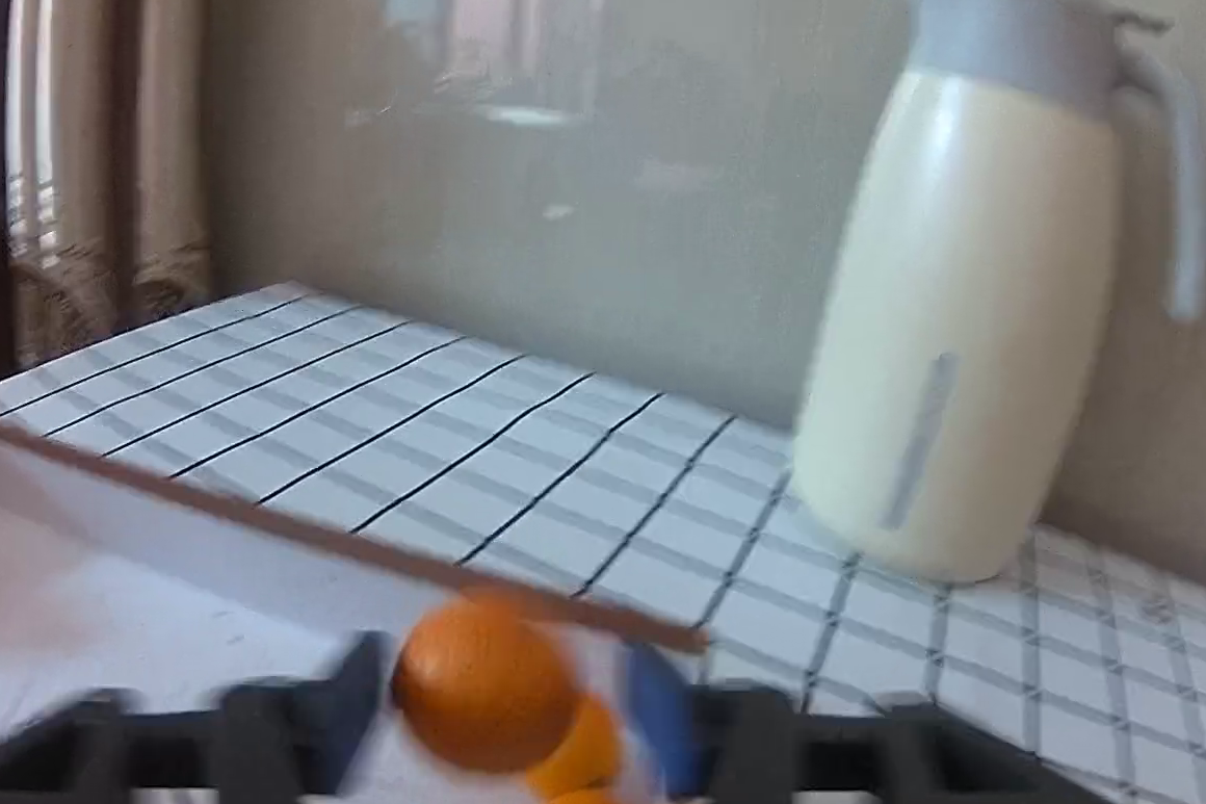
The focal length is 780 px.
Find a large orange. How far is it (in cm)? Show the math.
Pixel: (482, 682)
Endpoints: (430, 751), (538, 626)
Apparent span = sqrt((538 - 430)**2 + (751 - 626)**2) = 165 px
Actual span ~ 2.8 cm
Depth = focal length * actual span / apparent span = 780 * 2.8 / 165 = 13.2 cm
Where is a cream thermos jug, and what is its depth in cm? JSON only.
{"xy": [962, 326], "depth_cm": 26.4}
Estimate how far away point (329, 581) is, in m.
0.245
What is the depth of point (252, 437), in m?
0.384
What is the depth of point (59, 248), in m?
0.555
